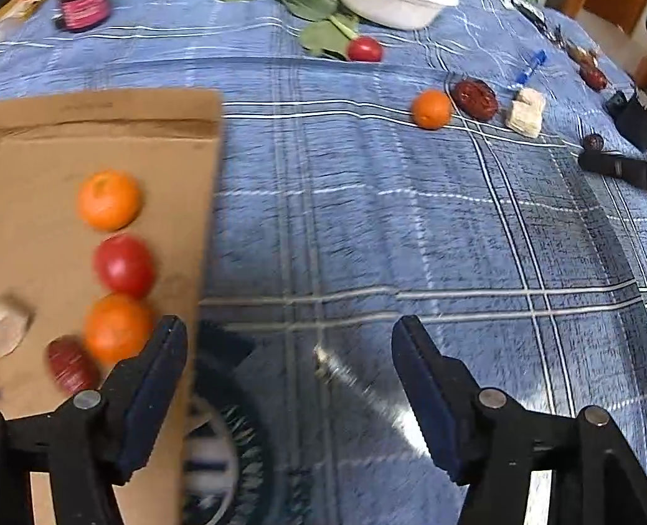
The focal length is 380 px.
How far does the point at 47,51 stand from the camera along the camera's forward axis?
0.267m

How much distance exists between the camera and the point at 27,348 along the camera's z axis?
15.5cm

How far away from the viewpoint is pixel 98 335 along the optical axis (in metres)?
0.146

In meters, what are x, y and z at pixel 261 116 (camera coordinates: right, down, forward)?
(-0.044, -0.106, 0.260)

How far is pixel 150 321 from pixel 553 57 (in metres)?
0.545

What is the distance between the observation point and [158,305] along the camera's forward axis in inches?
7.22

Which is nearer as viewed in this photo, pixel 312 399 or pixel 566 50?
pixel 312 399

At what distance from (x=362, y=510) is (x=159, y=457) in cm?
9.6

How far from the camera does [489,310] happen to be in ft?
0.695

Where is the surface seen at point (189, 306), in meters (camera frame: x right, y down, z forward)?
(-0.068, 0.023, 0.186)

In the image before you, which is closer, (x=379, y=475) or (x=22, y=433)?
(x=22, y=433)

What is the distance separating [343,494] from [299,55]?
0.326 metres

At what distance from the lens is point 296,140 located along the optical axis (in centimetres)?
25.2

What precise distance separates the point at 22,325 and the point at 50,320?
0.057 ft

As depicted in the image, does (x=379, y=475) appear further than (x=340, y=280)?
No

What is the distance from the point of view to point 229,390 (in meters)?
0.172

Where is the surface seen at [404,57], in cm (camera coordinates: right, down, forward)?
(8.2, -19.5, 32.6)

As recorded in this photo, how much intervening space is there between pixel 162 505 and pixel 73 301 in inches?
4.54

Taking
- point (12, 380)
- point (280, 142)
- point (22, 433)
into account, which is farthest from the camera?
point (280, 142)

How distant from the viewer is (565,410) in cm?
18.5

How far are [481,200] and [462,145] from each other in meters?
0.053

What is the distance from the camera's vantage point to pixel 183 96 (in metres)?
0.210

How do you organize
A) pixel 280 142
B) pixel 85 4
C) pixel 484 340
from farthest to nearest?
pixel 85 4, pixel 280 142, pixel 484 340
